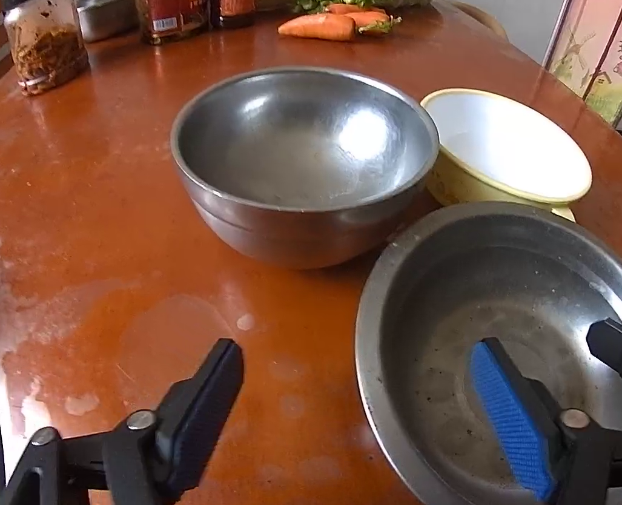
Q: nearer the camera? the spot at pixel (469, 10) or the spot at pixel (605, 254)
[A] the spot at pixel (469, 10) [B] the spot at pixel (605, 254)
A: B
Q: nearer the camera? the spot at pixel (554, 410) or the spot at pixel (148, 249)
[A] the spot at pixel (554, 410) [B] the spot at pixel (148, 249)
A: A
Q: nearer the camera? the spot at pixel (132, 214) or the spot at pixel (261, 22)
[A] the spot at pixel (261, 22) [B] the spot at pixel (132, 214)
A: B
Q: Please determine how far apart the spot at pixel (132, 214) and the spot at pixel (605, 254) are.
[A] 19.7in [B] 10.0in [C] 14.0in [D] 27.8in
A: B
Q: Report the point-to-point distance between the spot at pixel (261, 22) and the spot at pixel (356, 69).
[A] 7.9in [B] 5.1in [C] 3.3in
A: A
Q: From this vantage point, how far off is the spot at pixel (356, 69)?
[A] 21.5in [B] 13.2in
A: B
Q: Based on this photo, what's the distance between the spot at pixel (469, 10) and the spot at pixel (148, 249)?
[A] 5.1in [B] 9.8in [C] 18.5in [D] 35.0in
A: D
